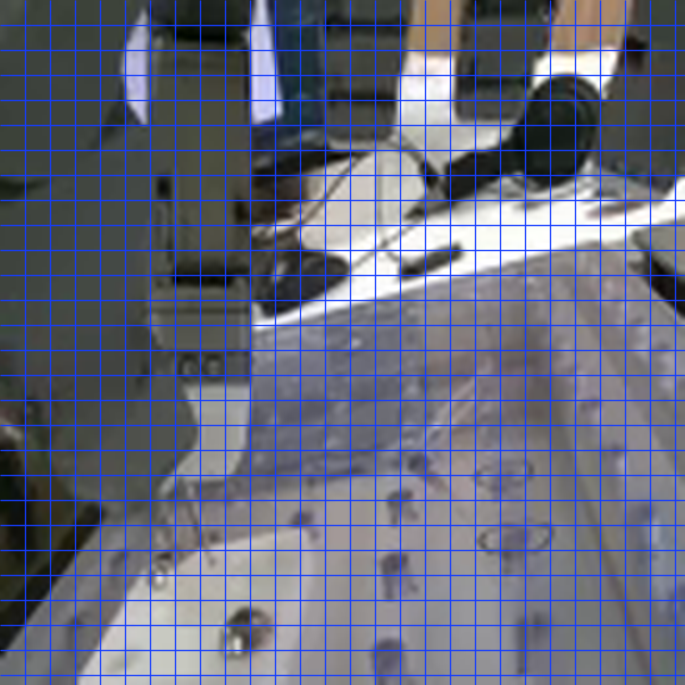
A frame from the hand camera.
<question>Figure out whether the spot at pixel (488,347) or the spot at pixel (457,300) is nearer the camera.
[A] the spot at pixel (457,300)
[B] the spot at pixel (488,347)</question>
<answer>[B] the spot at pixel (488,347)</answer>
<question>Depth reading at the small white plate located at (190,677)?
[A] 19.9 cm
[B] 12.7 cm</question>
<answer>[B] 12.7 cm</answer>
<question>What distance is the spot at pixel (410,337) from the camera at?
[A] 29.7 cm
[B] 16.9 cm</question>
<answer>[A] 29.7 cm</answer>
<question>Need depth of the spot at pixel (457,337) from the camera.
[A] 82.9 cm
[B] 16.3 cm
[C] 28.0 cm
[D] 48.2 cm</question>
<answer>[C] 28.0 cm</answer>
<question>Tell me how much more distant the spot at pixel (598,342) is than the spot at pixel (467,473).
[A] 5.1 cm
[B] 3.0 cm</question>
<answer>[A] 5.1 cm</answer>
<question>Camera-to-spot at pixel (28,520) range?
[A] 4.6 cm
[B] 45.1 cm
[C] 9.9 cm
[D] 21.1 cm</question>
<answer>[D] 21.1 cm</answer>
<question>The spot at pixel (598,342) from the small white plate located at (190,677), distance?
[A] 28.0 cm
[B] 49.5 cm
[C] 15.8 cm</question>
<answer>[C] 15.8 cm</answer>
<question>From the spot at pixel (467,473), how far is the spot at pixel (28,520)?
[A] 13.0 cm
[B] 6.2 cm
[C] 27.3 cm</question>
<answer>[A] 13.0 cm</answer>
